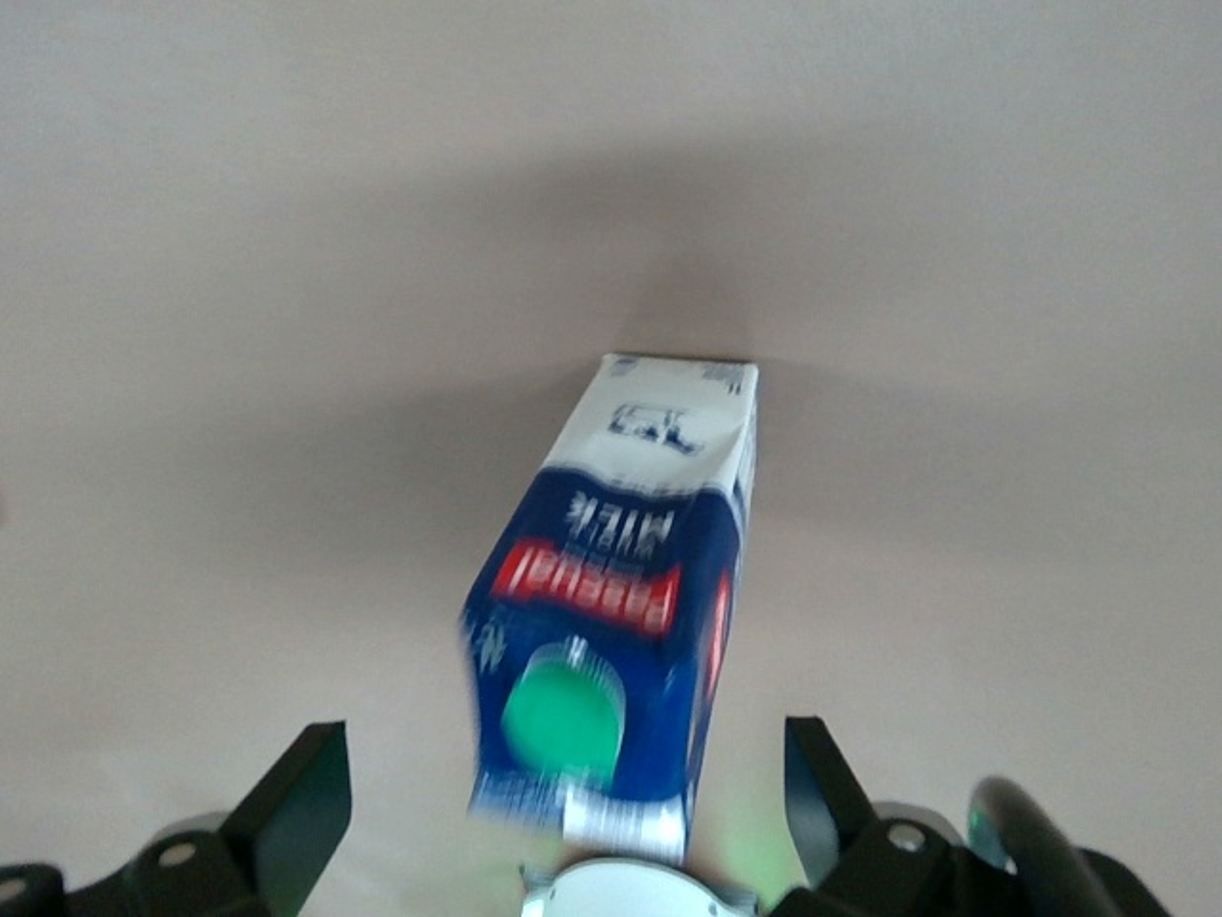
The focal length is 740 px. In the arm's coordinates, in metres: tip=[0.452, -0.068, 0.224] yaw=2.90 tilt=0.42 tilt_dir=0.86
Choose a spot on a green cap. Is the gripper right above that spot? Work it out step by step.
Green cap: pixel (562, 721)
Going straight down, the gripper lands at: (613, 581)
Gap right in the image ≈ -0.007 m
Gap up in the image ≈ -0.021 m
Image right, in the arm's axes = (cos(yaw), sin(yaw)) = (cos(2.90), sin(2.90)) = (-0.971, 0.239)
Image up, in the arm's axes = (-sin(yaw), cos(yaw)) = (-0.239, -0.971)
Move = gap right × image right + gap up × image up = -0.007 × (-0.971, 0.239) + (-0.021) × (-0.239, -0.971) = (0.012, 0.019) m
New position = tip + move = (0.452, -0.068) + (0.012, 0.019) = (0.464, -0.049) m
Length of the move = √(0.012² + 0.019²) = 0.022 m
Lined up (within 0.02 m)? 0.022 ≥ 0.02, so no
